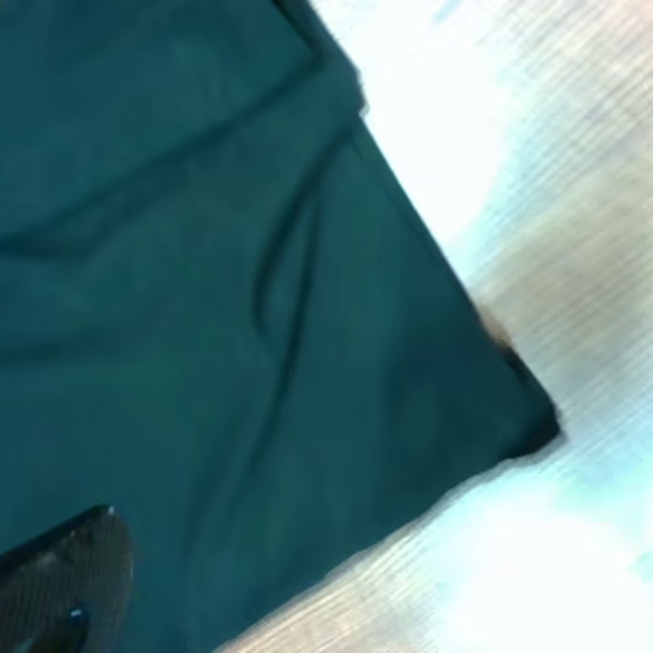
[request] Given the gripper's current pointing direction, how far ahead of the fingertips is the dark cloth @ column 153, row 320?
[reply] About 0.224m, forward only.
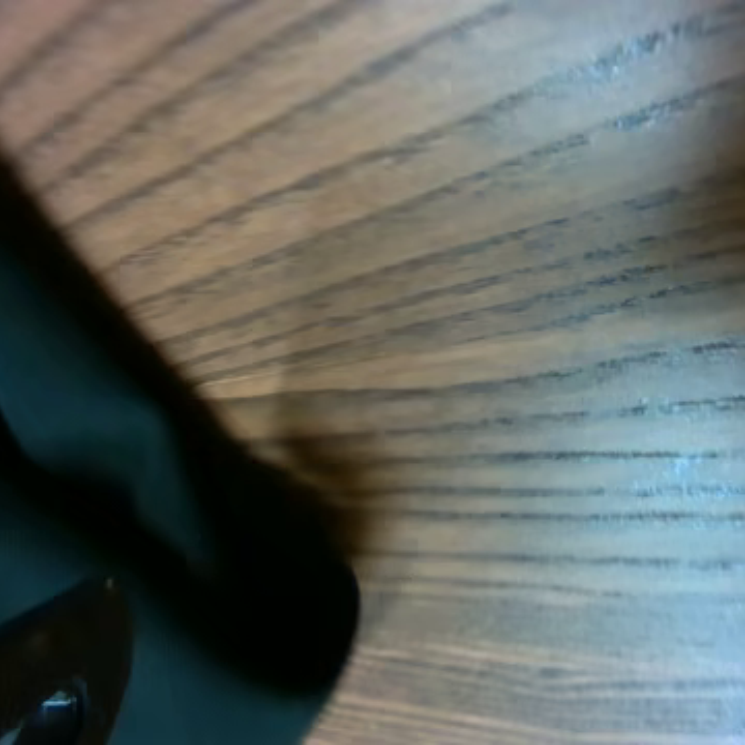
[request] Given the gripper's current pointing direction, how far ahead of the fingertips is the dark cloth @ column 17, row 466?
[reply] About 0.054m, forward only.
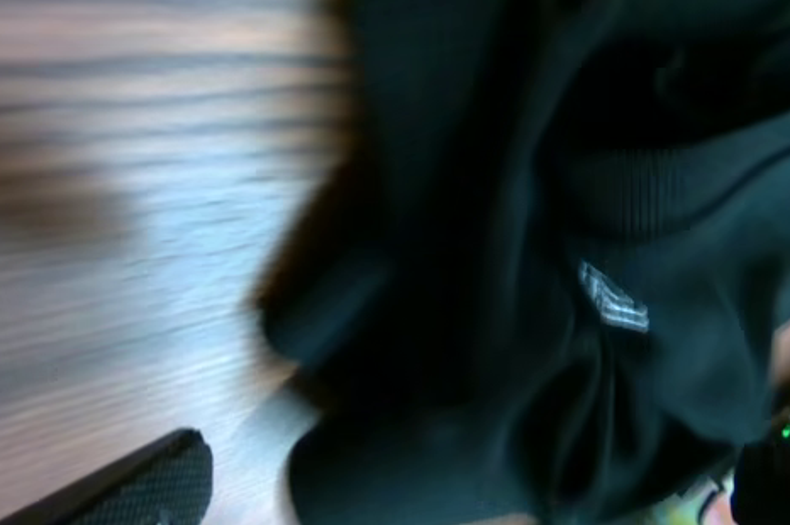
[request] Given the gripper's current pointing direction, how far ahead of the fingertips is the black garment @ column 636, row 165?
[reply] About 0.028m, forward only.
